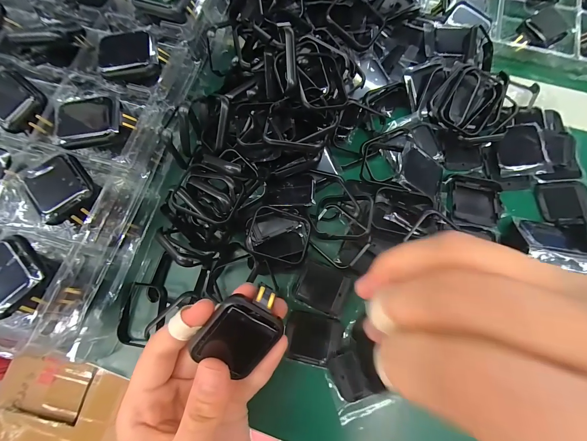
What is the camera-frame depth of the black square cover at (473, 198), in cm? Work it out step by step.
Opposite edges: (446, 201), (500, 202)
True size across the line of sight ≈ 4.2 cm
Apparent size = √((500 - 446)² + (202 - 201)²) = 54 px
Focal length ≈ 260 px
Depth = focal length × true size / apparent size = 260 × 4.2 / 54 = 20.2 cm
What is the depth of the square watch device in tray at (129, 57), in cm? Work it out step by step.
Opposite edges: (97, 57), (158, 57)
True size across the line of sight ≈ 4.5 cm
Apparent size = 158 - 97 = 61 px
Depth = focal length × true size / apparent size = 260 × 4.5 / 61 = 19.2 cm
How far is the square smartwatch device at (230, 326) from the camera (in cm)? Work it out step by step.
Opposite edges: (263, 284), (198, 362)
True size across the line of sight ≈ 5.4 cm
Apparent size = √((263 - 198)² + (362 - 284)²) = 102 px
Depth = focal length × true size / apparent size = 260 × 5.4 / 102 = 13.8 cm
